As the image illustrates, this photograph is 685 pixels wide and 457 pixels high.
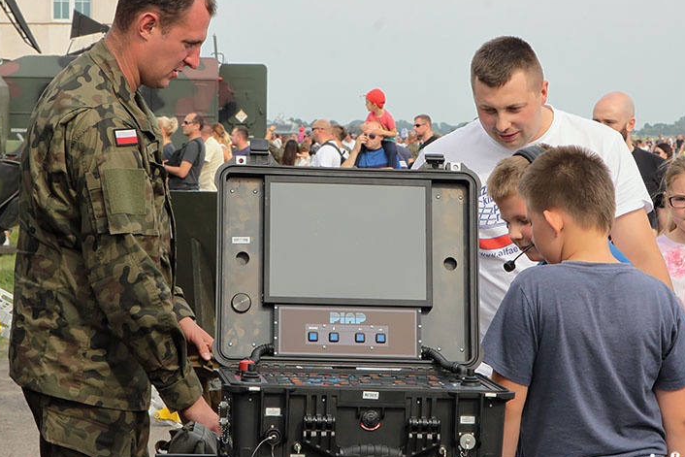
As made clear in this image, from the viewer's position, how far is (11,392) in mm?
8633

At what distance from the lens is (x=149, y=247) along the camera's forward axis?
10.7ft

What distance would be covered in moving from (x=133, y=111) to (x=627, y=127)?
494 centimetres

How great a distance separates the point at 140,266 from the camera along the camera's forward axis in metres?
3.18

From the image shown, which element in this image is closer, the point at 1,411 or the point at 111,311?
the point at 111,311

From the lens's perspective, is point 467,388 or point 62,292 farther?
point 62,292

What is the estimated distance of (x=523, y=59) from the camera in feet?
13.3

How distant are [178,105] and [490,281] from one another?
1838 centimetres

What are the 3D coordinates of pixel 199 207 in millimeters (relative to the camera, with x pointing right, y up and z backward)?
(-745, 111, -6078)

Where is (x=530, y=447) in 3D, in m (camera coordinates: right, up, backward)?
(0.48, -0.56, -3.00)

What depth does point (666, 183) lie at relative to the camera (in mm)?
5352

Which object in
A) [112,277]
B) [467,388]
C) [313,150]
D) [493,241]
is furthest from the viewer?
[313,150]

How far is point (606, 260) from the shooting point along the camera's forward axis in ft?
9.90

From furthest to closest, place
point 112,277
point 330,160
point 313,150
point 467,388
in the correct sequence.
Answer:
1. point 313,150
2. point 330,160
3. point 112,277
4. point 467,388

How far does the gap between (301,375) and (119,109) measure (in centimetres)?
103

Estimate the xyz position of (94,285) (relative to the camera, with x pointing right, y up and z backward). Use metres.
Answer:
(-0.67, -0.16, -3.18)

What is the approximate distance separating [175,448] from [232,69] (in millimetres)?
21614

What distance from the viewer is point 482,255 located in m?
4.07

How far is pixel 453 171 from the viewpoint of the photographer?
3.15 m

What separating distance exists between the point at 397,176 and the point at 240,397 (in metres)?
0.85

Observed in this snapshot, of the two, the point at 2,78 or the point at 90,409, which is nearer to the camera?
the point at 90,409

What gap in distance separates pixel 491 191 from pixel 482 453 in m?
1.16

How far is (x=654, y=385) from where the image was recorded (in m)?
2.98
